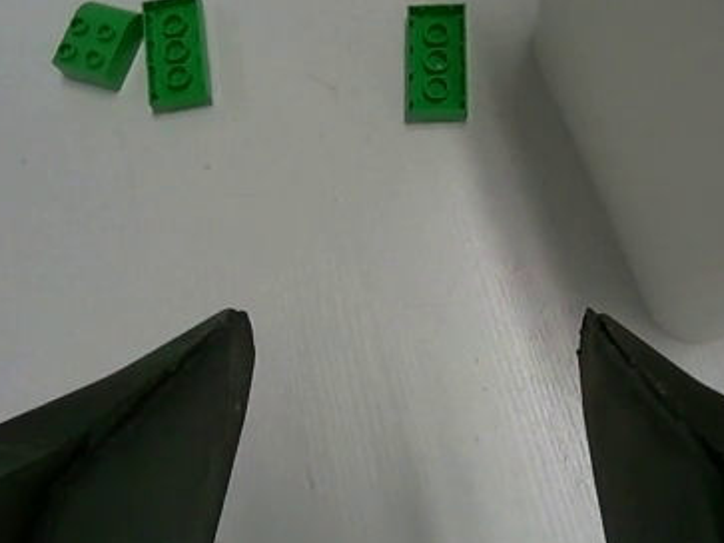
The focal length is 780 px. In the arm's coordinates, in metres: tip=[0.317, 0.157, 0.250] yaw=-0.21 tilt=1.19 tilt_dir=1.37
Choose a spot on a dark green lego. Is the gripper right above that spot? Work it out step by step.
Dark green lego: pixel (174, 18)
Going straight down, the gripper lands at: (444, 424)
Gap right in the image ≈ -0.152 m
Gap up in the image ≈ 0.217 m
Image right, in the arm's axes = (cos(yaw), sin(yaw)) = (cos(-0.21), sin(-0.21)) = (0.978, -0.208)
Image up, in the arm's axes = (-sin(yaw), cos(yaw)) = (0.208, 0.978)
Move = gap right * image right + gap up * image up = -0.152 * (0.978, -0.208) + 0.217 * (0.208, 0.978) = (-0.104, 0.244) m
Goal = tip + move = (0.317, 0.157) + (-0.104, 0.244) = (0.213, 0.401) m
Distance to move = sqrt((-0.104)^2 + 0.244^2) = 0.265 m
Lined up (within 0.02 m)? 0.265 >= 0.02, so no
